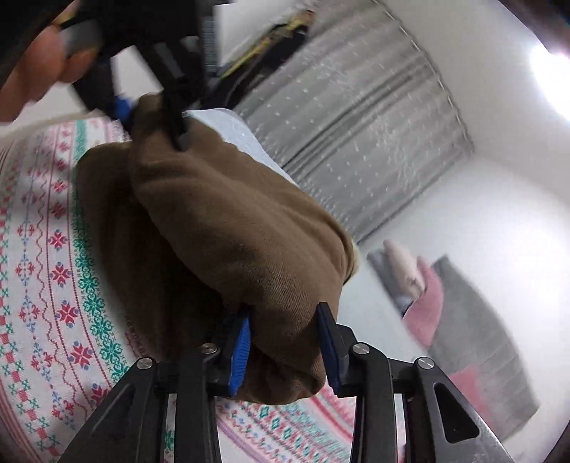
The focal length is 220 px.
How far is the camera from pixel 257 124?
73.15 inches

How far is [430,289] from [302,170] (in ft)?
5.49

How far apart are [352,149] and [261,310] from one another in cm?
234.9

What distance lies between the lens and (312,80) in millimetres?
1635

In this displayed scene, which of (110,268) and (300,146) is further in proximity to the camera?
(300,146)

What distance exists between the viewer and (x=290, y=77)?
1.60 metres

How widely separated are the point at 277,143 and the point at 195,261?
7.024 ft

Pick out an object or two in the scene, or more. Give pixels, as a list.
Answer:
- brown garment (221, 228)

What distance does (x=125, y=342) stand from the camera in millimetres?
115

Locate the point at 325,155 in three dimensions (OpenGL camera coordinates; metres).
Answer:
(0.431, 0.933, -2.103)

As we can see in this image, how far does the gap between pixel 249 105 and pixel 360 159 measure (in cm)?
129.5

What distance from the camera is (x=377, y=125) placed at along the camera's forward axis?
1.92 metres

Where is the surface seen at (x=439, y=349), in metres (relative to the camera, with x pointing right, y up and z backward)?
(1.227, -0.836, -1.237)

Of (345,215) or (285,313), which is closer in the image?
(285,313)

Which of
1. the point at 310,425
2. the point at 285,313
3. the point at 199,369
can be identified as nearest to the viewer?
the point at 199,369

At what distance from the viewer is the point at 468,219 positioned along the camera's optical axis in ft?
5.98

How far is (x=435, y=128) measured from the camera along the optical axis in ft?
6.18

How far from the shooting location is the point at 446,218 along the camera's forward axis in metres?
2.09
